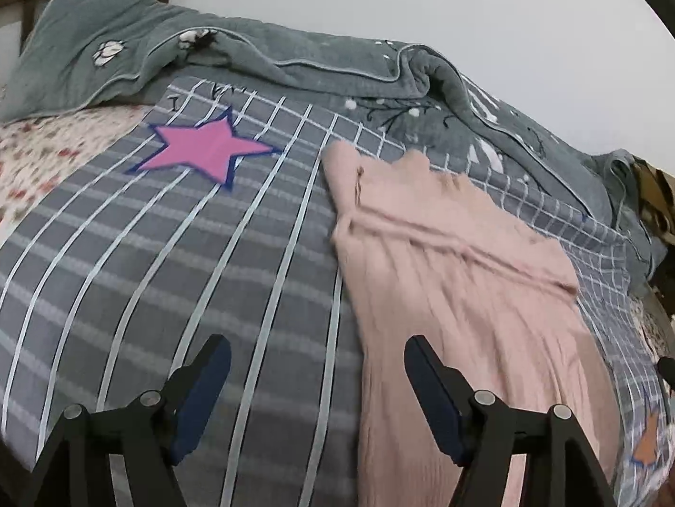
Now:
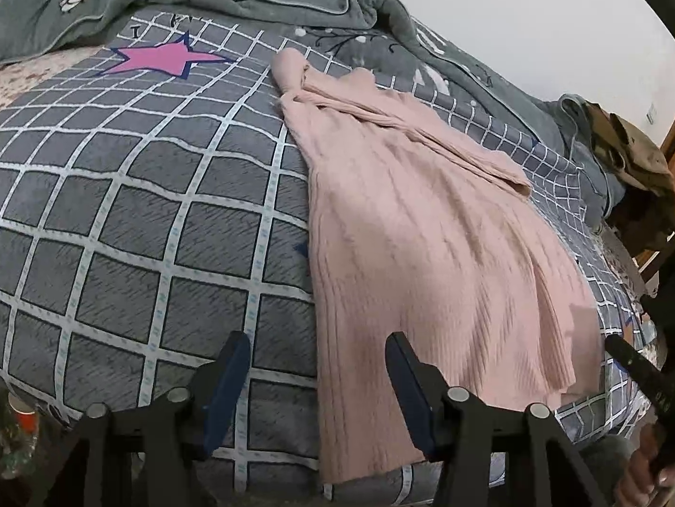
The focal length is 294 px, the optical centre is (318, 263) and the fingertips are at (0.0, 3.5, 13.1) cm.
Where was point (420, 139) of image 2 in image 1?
[475, 258]
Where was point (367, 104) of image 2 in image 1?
[423, 223]
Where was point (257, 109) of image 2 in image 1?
[311, 251]
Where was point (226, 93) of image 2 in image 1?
[275, 220]
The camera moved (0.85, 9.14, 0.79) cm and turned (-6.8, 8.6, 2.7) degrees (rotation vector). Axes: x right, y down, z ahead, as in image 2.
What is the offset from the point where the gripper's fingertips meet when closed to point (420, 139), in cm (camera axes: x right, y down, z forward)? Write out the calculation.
Same point in image 1: (475, 258)
Lens distortion: too large to triangulate
Estimated depth ≈ 29.0 cm
Right of the camera ≈ 11.3 cm
Down from the camera ≈ -13.6 cm
Offset = (right, down, depth) − fingertips = (11.3, -13.6, 29.0) − (0.0, 3.5, 13.1) = (11.3, -17.1, 15.9) cm
Is that point where the fingertips would close? no
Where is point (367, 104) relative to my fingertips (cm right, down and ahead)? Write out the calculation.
Same point in image 1: (423, 223)
Lens distortion: too large to triangulate
Estimated depth ≈ 28.4 cm
Right of the camera ≈ 5.3 cm
Down from the camera ≈ -17.3 cm
Offset = (right, down, depth) − fingertips = (5.3, -17.3, 28.4) − (0.0, 3.5, 13.1) = (5.3, -20.8, 15.3) cm
Is that point where the fingertips would close? no
